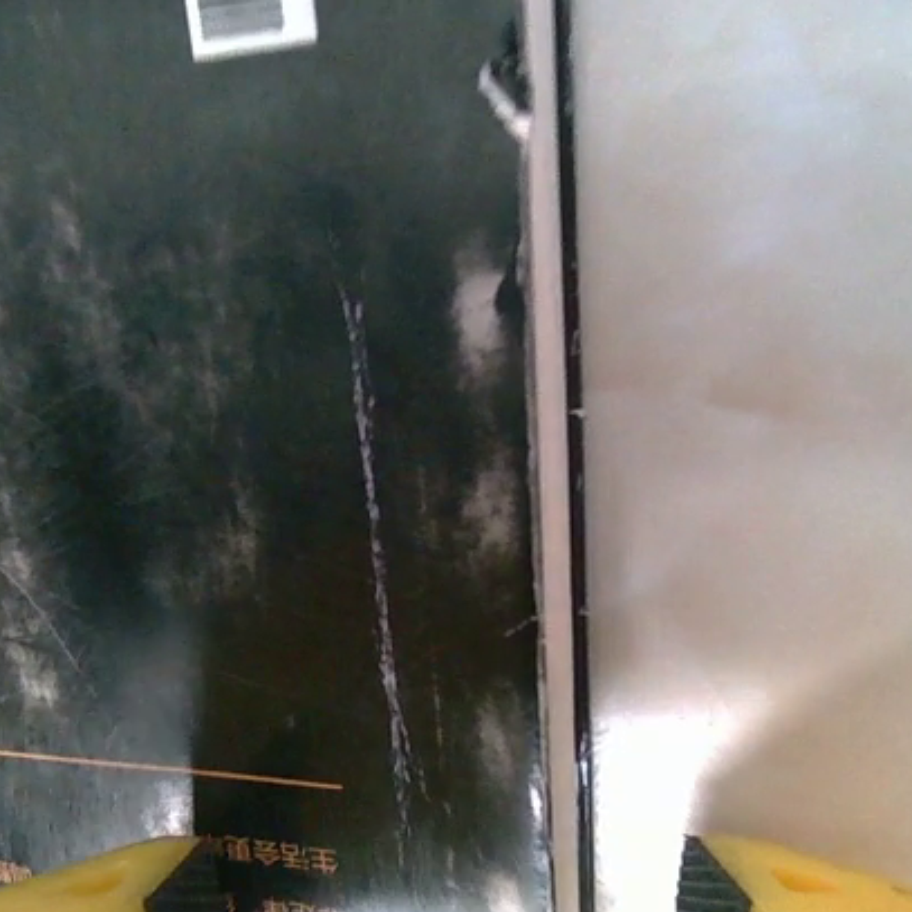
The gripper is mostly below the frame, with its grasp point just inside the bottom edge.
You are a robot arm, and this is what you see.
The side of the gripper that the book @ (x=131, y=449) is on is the left.
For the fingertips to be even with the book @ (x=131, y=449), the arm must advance 0.016m.
